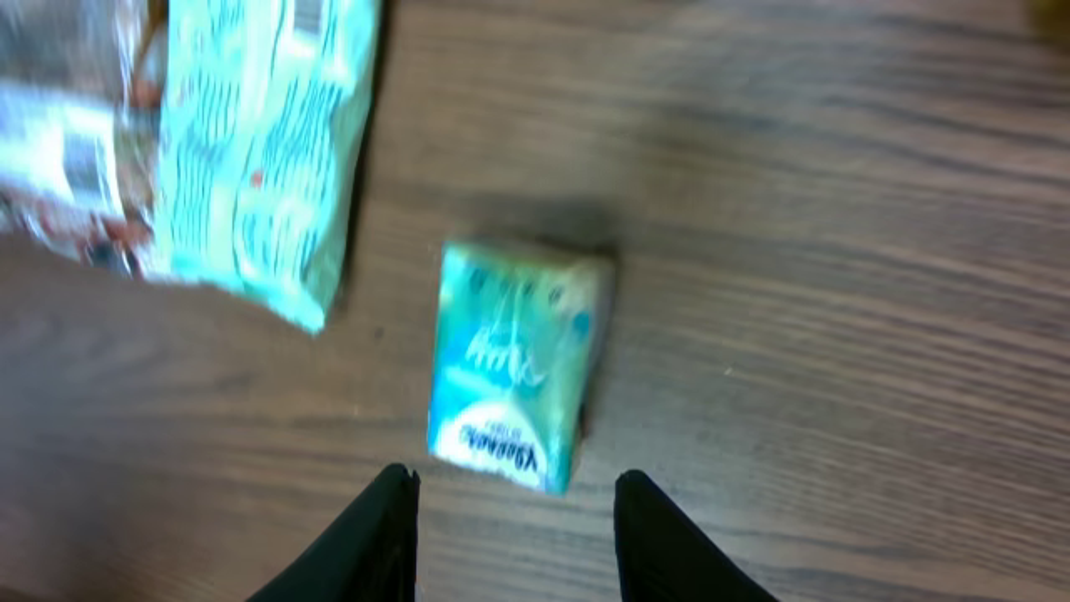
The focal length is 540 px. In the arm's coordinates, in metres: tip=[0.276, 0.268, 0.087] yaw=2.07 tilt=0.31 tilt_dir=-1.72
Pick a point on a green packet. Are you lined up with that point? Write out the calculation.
Green packet: pixel (522, 293)
Where the gripper would land: (577, 387)
Offset right in the image ~ -0.014 m
Offset up in the image ~ 0.024 m
Image right, in the arm's axes = (cos(yaw), sin(yaw)) = (cos(2.07), sin(2.07)) = (-0.479, 0.878)
Image up, in the arm's axes = (-sin(yaw), cos(yaw)) = (-0.878, -0.479)
Move = offset right * image right + offset up * image up = -0.014 * (-0.479, 0.878) + 0.024 * (-0.878, -0.479) = (-0.014, -0.024) m
New position = tip + move = (0.276, 0.268) + (-0.014, -0.024) = (0.262, 0.244) m
Distance to move = sqrt((-0.014)**2 + (-0.024)**2) = 0.028 m
Lined up (within 0.02 m)? 0.028 >= 0.02, so no
